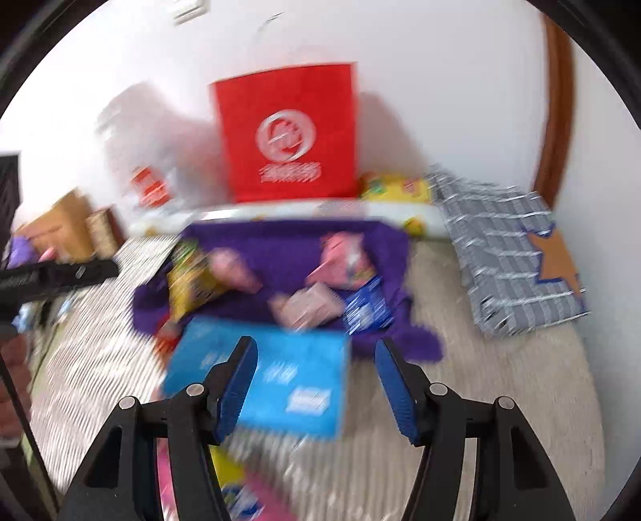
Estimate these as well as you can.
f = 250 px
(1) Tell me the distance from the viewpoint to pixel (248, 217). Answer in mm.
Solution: Approximately 388 millimeters.
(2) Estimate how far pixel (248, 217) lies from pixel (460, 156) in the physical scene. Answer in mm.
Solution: Looks like 453 millimeters.
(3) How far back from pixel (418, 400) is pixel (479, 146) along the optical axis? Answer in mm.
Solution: 322 millimeters behind.
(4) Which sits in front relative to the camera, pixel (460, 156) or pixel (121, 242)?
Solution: Pixel (460, 156) is nearer.
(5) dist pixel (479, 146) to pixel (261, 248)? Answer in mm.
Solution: Close to 500 millimeters.
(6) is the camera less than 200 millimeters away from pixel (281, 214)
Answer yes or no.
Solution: No.
